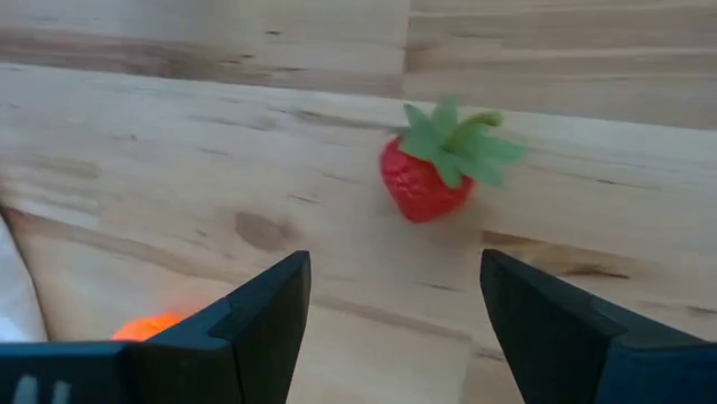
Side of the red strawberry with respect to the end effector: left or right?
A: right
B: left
A
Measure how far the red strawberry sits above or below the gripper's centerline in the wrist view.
up by 19 millimeters
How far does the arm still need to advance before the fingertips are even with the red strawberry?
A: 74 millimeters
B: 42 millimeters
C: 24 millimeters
C
